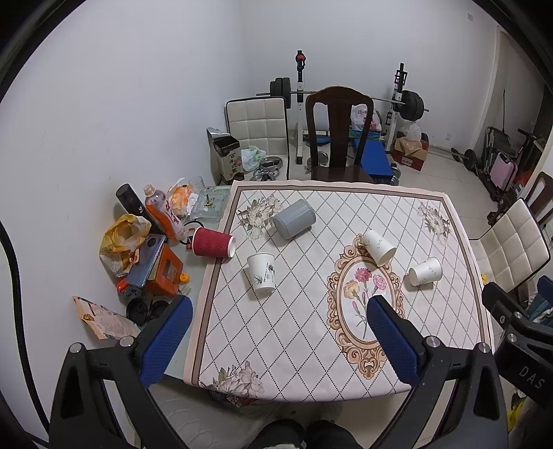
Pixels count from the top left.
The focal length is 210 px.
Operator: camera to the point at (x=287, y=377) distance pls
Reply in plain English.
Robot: 0.412 m.
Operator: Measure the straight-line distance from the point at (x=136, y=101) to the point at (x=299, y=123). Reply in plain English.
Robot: They're about 1.953 m apart.
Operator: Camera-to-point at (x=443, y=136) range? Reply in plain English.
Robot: Depth: 1.980 m.
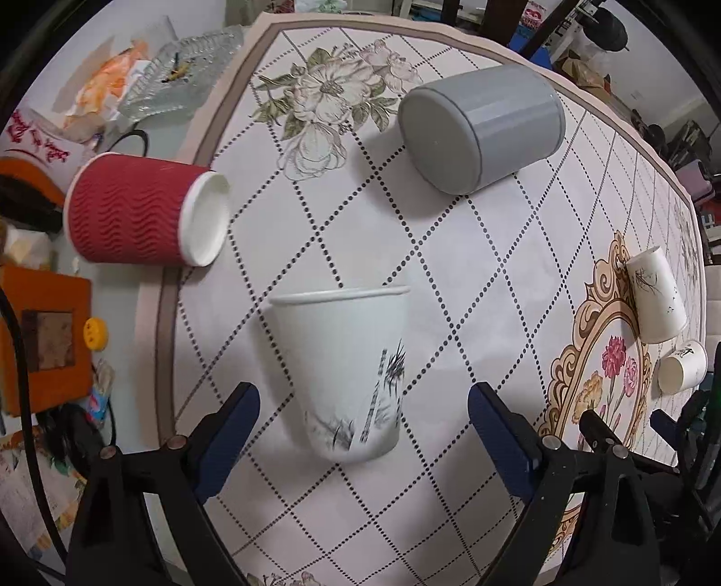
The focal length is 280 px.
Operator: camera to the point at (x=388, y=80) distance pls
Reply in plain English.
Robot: 0.193 m.
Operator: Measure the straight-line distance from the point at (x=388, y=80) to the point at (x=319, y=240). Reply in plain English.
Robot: They're about 0.173 m apart.
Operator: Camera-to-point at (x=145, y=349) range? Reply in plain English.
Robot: Depth: 0.172 m.
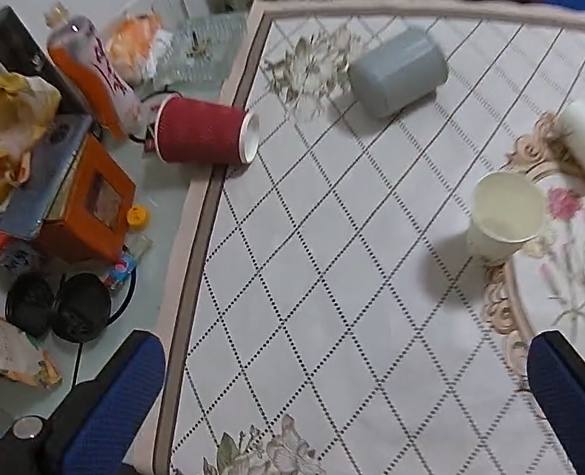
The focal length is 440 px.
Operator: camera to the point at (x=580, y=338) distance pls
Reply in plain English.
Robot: 0.375 m.
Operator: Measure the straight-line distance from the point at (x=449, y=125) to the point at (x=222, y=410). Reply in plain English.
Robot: They're about 0.424 m apart.
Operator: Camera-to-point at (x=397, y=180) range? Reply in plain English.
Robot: Depth: 0.495 m.
